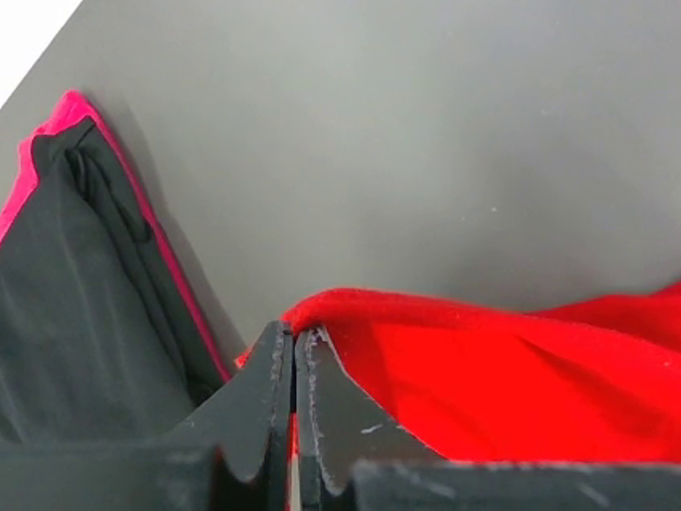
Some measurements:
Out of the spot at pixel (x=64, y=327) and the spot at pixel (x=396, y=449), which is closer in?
That would be the spot at pixel (x=396, y=449).
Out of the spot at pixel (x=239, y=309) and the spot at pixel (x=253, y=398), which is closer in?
That would be the spot at pixel (x=253, y=398).
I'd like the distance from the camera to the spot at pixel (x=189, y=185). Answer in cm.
The depth is 36.6cm.
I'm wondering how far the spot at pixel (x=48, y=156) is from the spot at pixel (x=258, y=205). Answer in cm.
The distance is about 13.0cm.
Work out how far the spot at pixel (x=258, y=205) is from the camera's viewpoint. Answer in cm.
Approximately 34.4cm.
